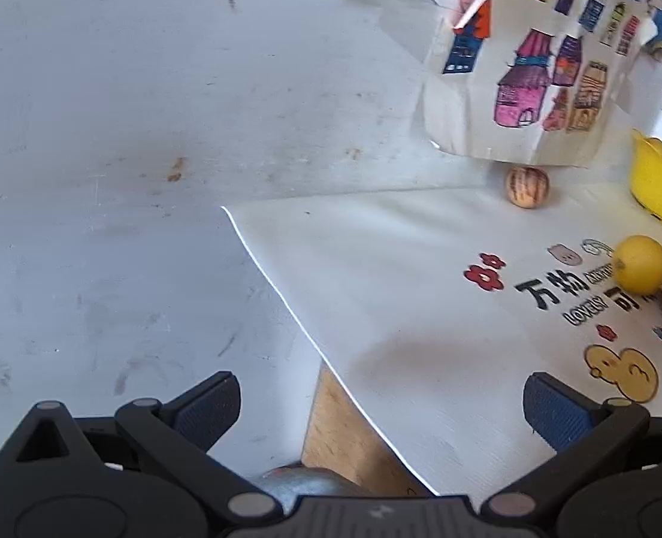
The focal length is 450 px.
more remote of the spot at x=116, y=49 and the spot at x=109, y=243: spot at x=109, y=243
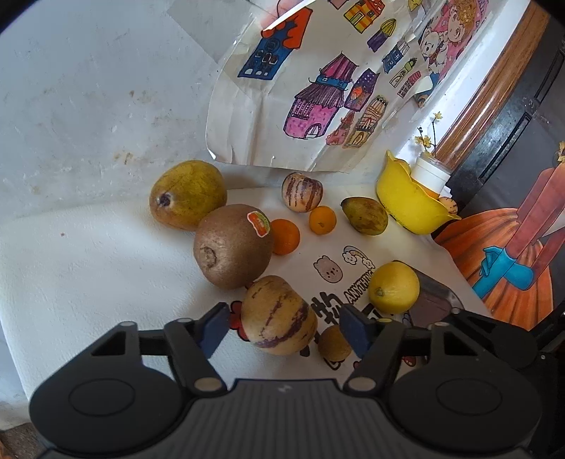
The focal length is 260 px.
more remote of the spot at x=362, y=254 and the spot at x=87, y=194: spot at x=362, y=254
